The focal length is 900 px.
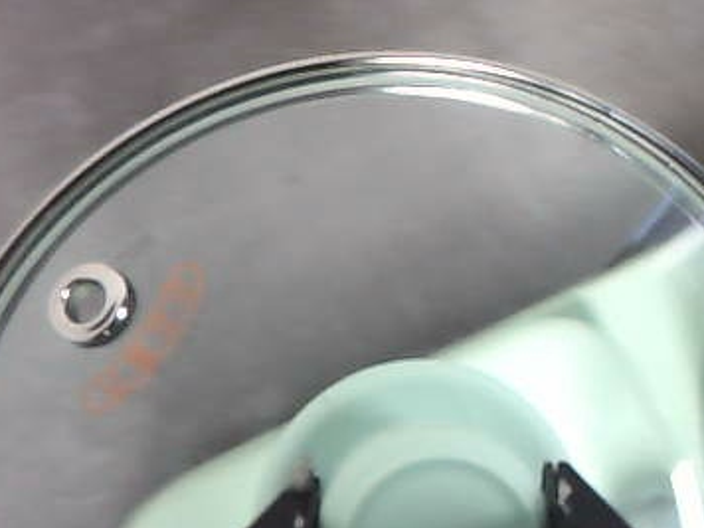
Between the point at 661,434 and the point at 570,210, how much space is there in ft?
0.338

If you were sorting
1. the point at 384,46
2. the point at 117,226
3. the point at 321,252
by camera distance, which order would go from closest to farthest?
the point at 117,226 → the point at 321,252 → the point at 384,46

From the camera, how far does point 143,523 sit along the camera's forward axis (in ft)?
0.877

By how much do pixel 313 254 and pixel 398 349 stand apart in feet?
0.158

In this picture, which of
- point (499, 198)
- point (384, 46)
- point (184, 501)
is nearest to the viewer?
point (184, 501)

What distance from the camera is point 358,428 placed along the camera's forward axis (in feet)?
0.379

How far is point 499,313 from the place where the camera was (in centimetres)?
32.9

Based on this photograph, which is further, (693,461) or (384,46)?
(384,46)

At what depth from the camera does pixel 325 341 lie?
1.057 ft

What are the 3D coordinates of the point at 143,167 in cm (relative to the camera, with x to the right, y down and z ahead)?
(-3.4, -1.6, 15.4)

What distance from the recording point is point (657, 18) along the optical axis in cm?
36.3

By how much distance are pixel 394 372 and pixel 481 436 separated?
0.016 meters

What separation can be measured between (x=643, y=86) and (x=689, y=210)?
0.222 metres

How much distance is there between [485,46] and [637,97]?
0.065m

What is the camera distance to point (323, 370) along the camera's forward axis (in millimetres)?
324

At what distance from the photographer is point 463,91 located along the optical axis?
15.8 centimetres

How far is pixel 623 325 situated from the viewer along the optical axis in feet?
0.898

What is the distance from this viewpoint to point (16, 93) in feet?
1.170

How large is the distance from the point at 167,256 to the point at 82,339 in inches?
0.91

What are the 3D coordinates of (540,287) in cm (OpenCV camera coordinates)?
(7.0, 0.9, 33.0)

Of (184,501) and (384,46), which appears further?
(384,46)

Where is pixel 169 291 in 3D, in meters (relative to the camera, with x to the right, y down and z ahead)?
(-0.033, 0.005, 0.164)

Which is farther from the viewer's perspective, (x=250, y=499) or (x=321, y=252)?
(x=321, y=252)
